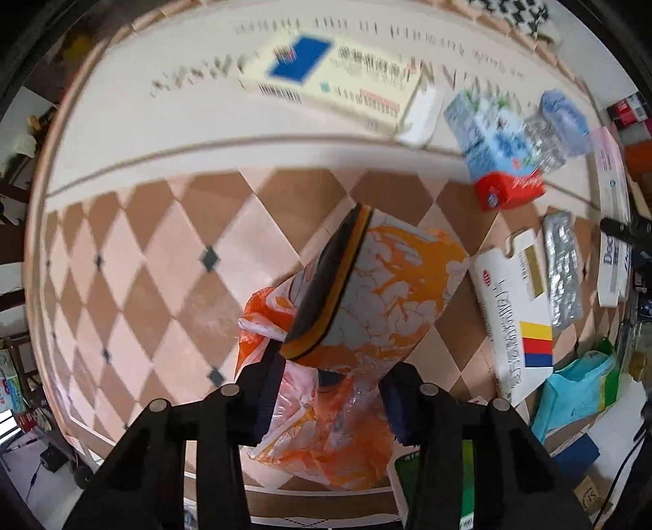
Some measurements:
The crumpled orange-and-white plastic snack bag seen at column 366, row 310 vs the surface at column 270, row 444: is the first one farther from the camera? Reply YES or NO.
NO.
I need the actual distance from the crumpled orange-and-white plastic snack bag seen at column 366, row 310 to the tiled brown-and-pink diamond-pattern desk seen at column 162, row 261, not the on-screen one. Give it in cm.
About 14.3 cm.
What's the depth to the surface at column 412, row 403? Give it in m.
About 0.076 m.
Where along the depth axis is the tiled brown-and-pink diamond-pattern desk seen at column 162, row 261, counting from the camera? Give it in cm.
About 14.2 cm.
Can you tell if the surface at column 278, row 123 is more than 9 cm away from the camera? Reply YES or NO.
YES.
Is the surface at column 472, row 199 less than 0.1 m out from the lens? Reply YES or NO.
NO.
